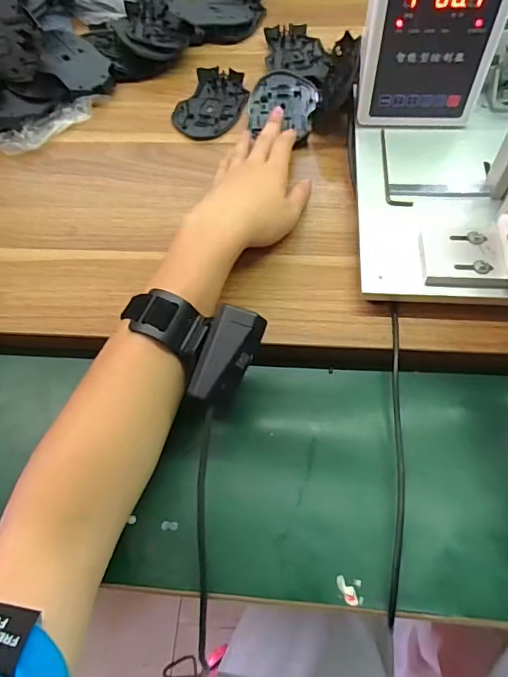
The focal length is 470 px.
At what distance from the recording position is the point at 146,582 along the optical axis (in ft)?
1.05

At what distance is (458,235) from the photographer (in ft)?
1.25

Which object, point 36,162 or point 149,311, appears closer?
point 149,311

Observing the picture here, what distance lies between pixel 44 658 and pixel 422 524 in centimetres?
24.4

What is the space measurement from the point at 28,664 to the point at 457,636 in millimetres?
579

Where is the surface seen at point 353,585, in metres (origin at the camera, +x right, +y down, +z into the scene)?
(0.067, 0.167, 0.316)

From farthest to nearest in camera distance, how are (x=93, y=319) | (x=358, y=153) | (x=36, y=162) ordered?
(x=36, y=162) > (x=358, y=153) > (x=93, y=319)

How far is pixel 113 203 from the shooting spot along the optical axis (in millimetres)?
471

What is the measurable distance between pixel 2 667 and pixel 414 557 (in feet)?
0.81

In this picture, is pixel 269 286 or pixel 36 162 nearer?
pixel 269 286

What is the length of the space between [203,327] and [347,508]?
0.551 ft

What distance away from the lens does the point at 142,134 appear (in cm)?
52.9

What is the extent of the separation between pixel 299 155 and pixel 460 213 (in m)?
0.19

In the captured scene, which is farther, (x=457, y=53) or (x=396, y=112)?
(x=396, y=112)

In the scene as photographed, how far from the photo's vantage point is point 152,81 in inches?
22.90

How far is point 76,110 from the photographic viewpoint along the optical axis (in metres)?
0.55

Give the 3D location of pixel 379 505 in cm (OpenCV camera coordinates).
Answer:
(9.1, 12.1, 33.8)

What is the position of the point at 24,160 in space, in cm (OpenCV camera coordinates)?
(-25.2, -19.5, 51.2)

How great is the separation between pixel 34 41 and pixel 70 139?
0.405ft

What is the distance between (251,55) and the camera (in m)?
0.58

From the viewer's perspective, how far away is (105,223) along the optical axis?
0.46m

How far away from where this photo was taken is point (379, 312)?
0.39m

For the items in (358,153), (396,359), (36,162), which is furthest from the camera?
(36,162)
